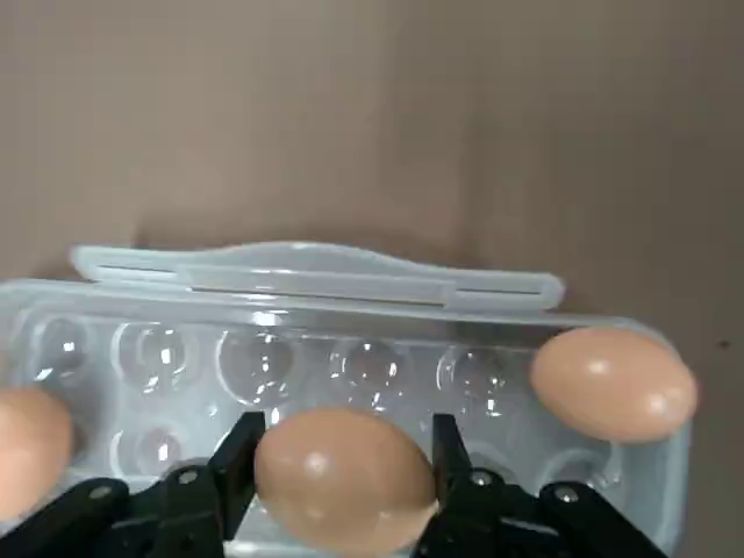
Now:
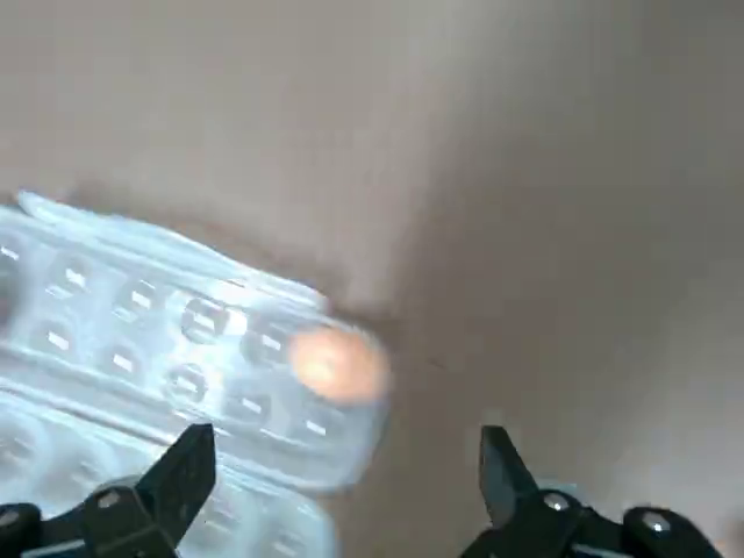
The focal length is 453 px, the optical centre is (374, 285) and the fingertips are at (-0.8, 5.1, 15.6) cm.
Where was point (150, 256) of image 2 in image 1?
[273, 293]
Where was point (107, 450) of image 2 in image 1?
out of view
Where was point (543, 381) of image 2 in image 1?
out of view
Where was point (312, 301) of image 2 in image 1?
[542, 296]
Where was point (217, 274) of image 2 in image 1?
[384, 296]
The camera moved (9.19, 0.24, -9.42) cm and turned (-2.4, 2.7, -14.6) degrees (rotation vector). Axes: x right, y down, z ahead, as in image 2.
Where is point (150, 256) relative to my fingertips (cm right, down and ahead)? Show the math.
Match in image 1: (273, 293)
Lens distortion: small
With the camera's turn undone = (273, 293) rotated by (2.4, -2.7, 14.6) degrees = (254, 245)
Shift in x = 254 - 150 = 104 px
Pixels from centre = 254 - 374 = -120 px
Depth = (focal length * move right - pixels from centre * move ahead) / shift = (453 * 9.19 - (-120) * (-9.42)) / 104 = (4163.07 - 1130.4) / 104 = 3032.67 / 104 = 29.2 cm
Right of the camera = (x - centre x) * depth / focal length = (150 - 374) * 29.2 / 453 = -14.4 cm
Down from the camera = (y - centre y) * depth / focal length = (256 - 285) * 29.2 / 453 = -1.9 cm
Offset = (right, down, depth) - fingertips = (-14.4, -1.9, 29.2) - (-0.8, 5.1, 15.6) = (-13.6, -7.0, 13.6) cm
Would closing now pinch that exact spot? no
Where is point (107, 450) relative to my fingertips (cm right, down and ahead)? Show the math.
Match in image 1: out of view, so can't triangulate
Depth by eye: about 29.7 cm
Right of the camera: about -17.7 cm
Down from the camera: about 11.0 cm
Offset = (right, down, depth) - fingertips = (-17.7, 11.0, 29.7) - (-0.8, 5.1, 15.6) = (-16.9, 5.9, 14.1) cm
Would closing now pinch that exact spot? no
